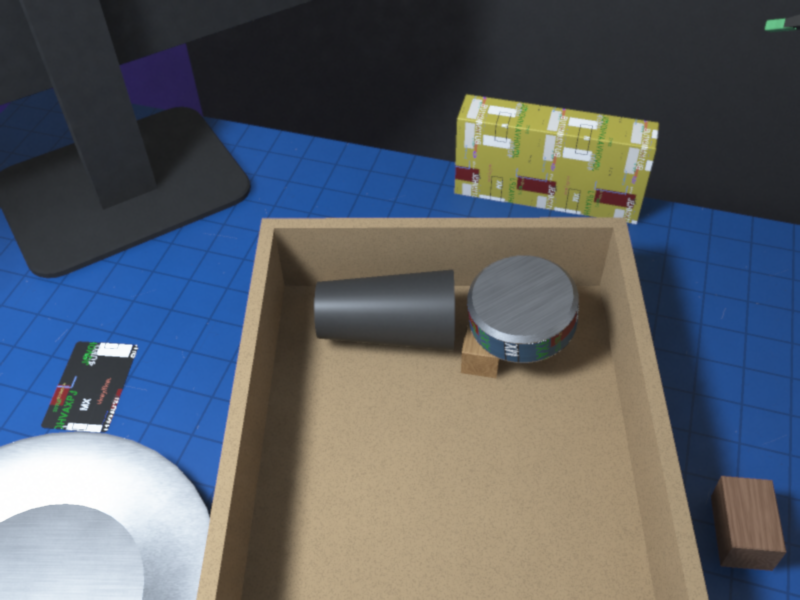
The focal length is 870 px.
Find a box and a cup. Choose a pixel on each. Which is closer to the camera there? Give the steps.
Box: pixel (553, 157), depth ≈ 77.9 cm
Cup: pixel (389, 310), depth ≈ 67.4 cm
Depths: 67.4 < 77.9
Closer to the camera: cup
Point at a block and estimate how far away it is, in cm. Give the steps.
Location: (747, 523)
Edges: (742, 478), (754, 568)
Size in the image = √((754 − 742)² + (568 − 478)²) = 91 px
Physical size ≈ 6.0 cm
Depth = focal length × physical size ÷ size in the image = 870 × 6.0 ÷ 91 = 57.4 cm
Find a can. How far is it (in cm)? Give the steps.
Location: (523, 308)
Edges: (468, 309), (577, 309)
Size in the image = 577 − 468 = 109 px
Physical size ≈ 8.2 cm
Depth = focal length × physical size ÷ size in the image = 870 × 8.2 ÷ 109 = 65.4 cm
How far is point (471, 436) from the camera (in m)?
0.662
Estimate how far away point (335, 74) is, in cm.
127.7
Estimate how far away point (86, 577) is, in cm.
59.4
